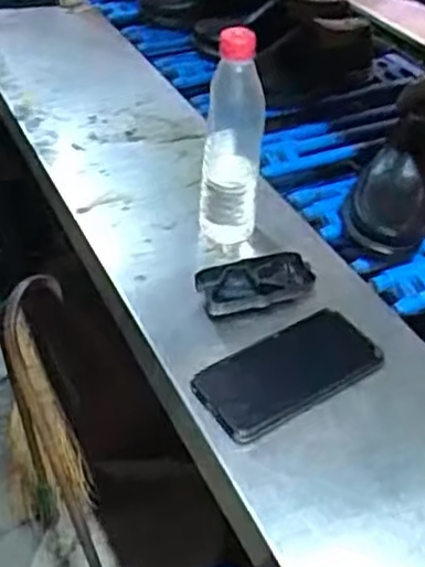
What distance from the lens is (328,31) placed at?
1.176m

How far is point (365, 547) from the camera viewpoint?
0.540 metres

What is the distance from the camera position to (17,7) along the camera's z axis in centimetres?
131.3

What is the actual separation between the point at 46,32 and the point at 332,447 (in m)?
0.938

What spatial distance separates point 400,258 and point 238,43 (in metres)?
0.317

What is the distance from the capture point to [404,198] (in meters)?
0.859

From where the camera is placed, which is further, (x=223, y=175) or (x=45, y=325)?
(x=45, y=325)

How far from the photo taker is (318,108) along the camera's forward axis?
3.837 ft

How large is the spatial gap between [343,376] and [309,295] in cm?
9.8

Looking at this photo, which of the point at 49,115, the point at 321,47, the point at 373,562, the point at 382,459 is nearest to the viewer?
the point at 373,562

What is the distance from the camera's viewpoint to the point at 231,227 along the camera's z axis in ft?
2.596

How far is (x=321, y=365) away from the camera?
66.0 cm

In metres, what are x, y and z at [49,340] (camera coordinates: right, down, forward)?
(-0.284, 0.098, 1.306)

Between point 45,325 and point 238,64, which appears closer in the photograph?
point 238,64

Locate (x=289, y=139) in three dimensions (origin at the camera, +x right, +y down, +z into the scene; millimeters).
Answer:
(114, -212, 1076)

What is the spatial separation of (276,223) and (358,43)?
1.667 ft

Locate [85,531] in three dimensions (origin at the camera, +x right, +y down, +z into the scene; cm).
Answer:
(-21.7, 42.4, 130.7)

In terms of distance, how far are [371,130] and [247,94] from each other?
17.45 inches

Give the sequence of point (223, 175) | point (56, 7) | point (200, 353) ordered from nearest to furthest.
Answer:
1. point (200, 353)
2. point (223, 175)
3. point (56, 7)

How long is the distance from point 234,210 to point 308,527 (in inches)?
13.80

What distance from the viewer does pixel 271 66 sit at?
116.5 cm

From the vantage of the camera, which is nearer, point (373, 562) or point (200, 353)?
point (373, 562)

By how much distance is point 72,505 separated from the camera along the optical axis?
1.302 m
